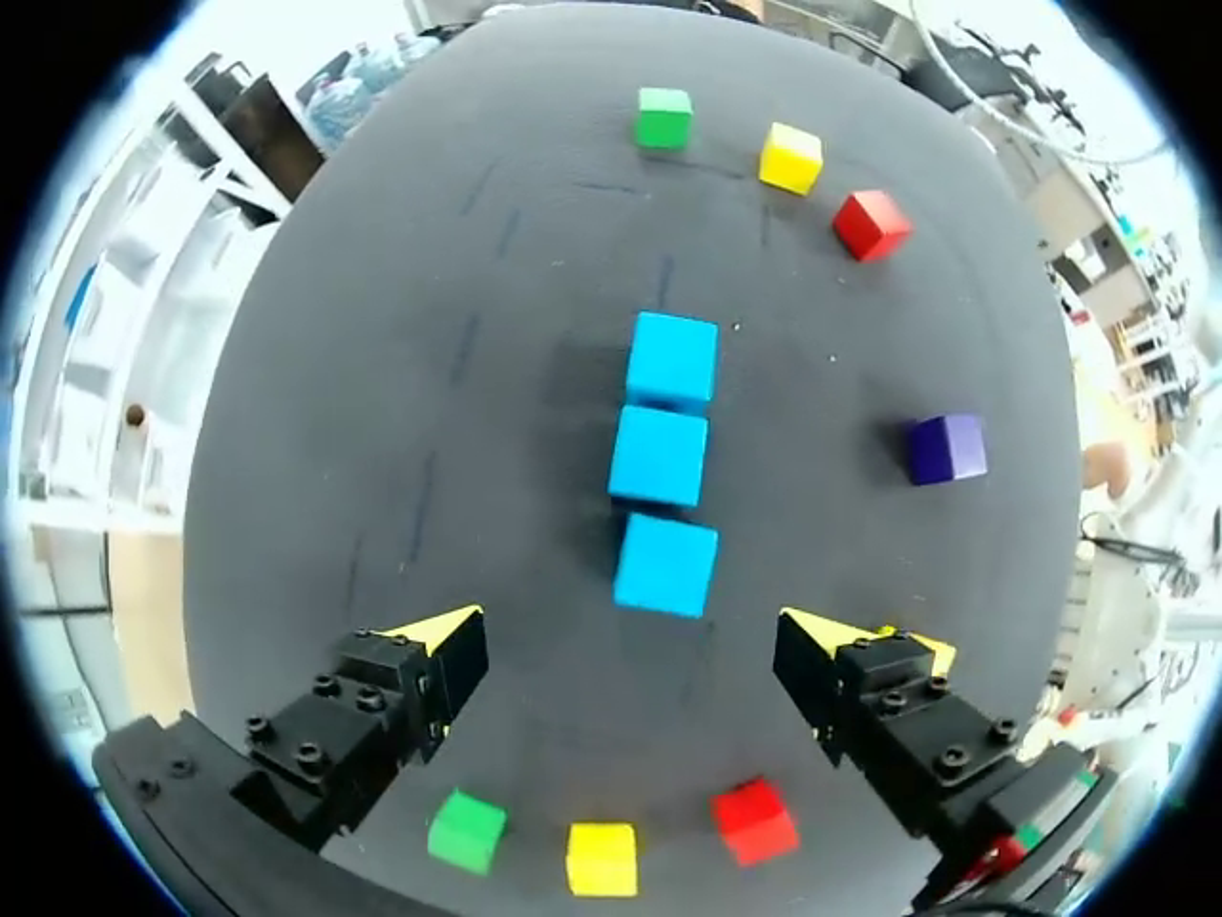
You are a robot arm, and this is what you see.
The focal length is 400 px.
In this shot, the vertical image direction of the green cube seen at (655, 134) with respect to the blue cube seen at (669, 558) is up.
The position of the yellow cube seen at (791, 161), relative to the blue cube seen at (669, 558) in the camera's left/right, up/down and forward/back directions, is 7.7 centimeters to the right, 20.0 centimeters up and 3.2 centimeters forward.
